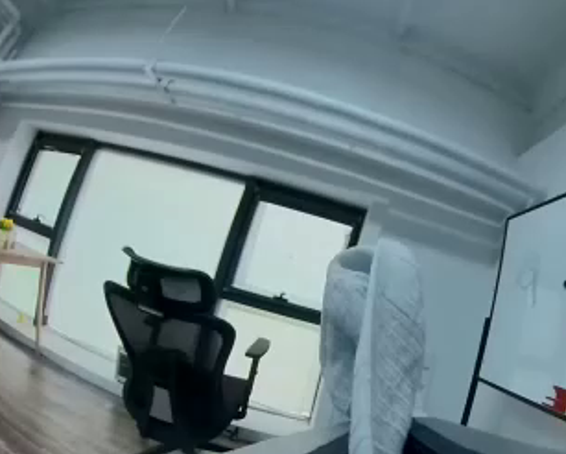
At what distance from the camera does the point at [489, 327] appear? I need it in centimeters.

105.2

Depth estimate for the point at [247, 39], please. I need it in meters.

2.189

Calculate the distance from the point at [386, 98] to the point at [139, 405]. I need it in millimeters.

2311

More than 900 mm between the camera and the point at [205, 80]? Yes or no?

Yes.

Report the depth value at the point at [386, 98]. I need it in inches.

75.9

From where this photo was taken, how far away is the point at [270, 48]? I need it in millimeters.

2142

